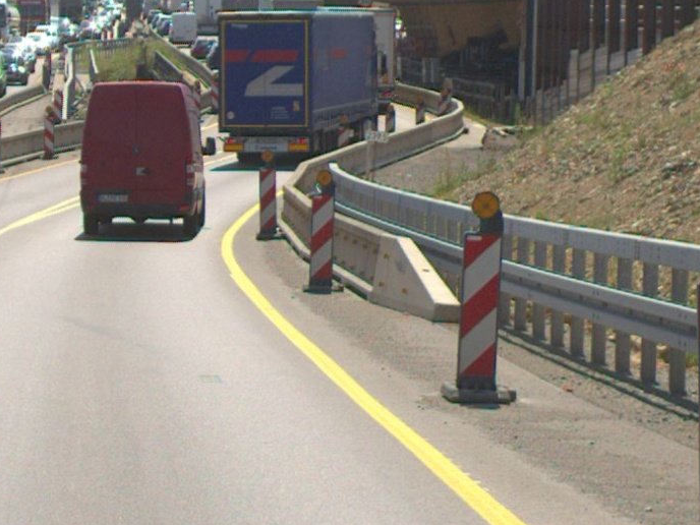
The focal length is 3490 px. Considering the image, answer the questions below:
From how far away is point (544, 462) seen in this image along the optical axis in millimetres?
20368

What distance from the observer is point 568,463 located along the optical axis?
20.3 metres

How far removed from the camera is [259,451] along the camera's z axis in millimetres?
20502

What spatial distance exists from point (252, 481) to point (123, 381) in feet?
28.0

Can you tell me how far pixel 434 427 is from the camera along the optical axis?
2276cm

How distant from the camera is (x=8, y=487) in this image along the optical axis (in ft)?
59.1

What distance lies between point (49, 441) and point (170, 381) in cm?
618

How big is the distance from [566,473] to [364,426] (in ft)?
11.0

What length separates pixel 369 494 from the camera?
1819cm

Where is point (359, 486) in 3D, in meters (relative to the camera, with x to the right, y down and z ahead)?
(0.05, 1.18, 18.55)

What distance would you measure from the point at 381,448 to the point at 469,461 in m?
1.03

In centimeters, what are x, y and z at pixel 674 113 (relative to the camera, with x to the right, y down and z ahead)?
(584, -268, 6341)

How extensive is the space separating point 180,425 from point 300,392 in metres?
3.44

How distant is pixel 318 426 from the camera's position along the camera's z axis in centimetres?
2293

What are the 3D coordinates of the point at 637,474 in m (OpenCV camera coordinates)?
(1.59, 1.17, 19.48)

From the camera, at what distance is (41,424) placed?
22655 mm

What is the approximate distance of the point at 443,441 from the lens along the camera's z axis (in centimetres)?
2158

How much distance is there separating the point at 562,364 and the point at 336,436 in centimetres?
867
